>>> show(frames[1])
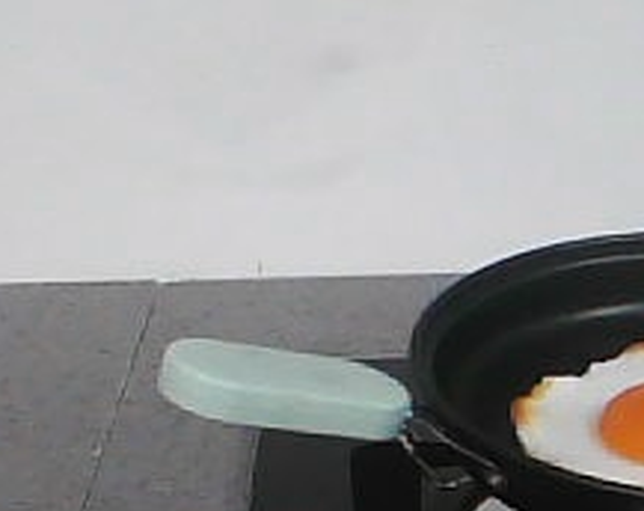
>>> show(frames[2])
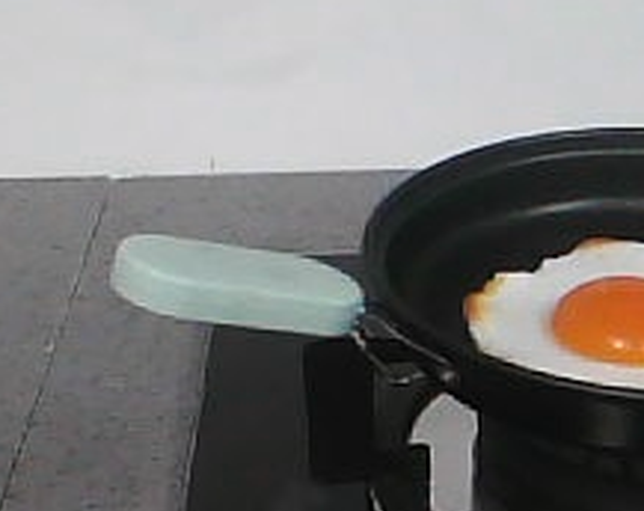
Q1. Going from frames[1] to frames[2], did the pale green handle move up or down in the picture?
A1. up

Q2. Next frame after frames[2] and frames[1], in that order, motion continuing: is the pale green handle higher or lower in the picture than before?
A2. lower

